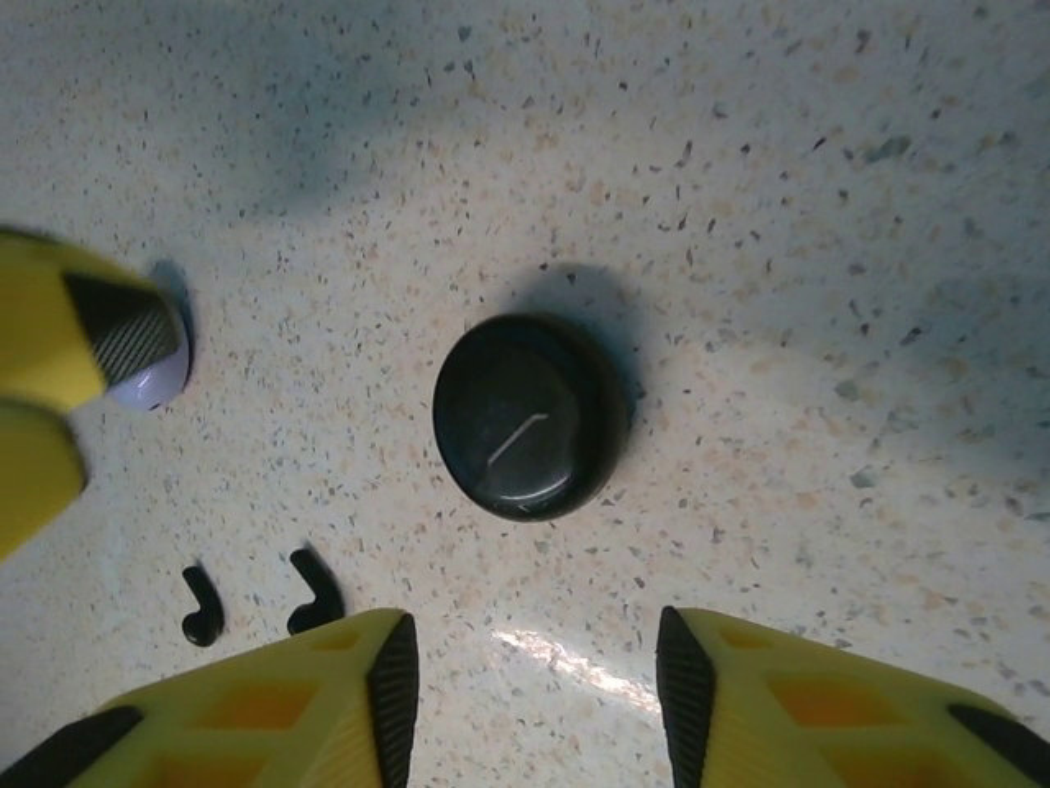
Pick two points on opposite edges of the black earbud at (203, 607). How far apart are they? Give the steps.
Actual size ≈ 3.0 cm
Edges: (203, 570), (203, 645)
Size in pixels = 645 - 570 = 75 px
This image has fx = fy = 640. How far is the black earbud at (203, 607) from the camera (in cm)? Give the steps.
Distance = focal length × actual size / size in pixels = 640 × 3.0 / 75 = 25.6 cm
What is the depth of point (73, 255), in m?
0.14
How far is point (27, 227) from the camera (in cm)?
34.0
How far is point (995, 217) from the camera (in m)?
0.11
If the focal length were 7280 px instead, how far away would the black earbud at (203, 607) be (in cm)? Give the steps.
Distance = focal length × actual size / size in pixels = 7280 × 3.0 / 75 = 291.2 cm
